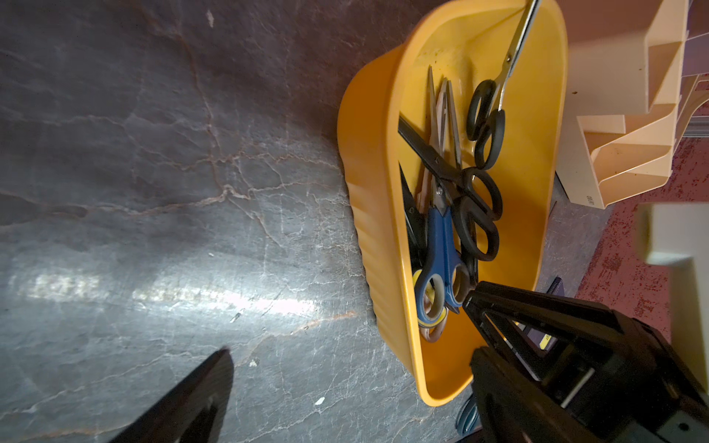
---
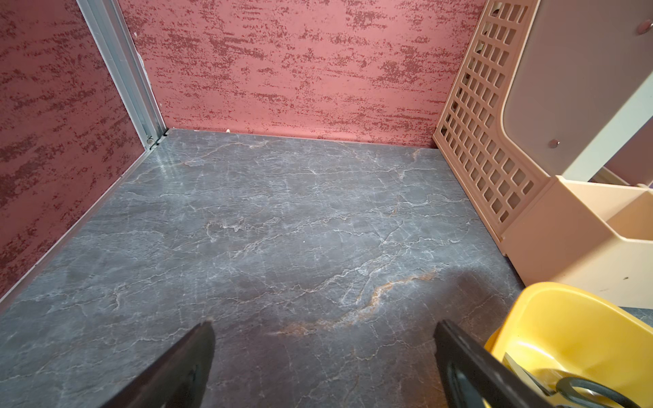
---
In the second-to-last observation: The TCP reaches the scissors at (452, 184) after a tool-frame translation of 3 in to the right, 1 in up and 5 in forward.
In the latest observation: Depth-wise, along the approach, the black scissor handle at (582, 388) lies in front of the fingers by 1 in.
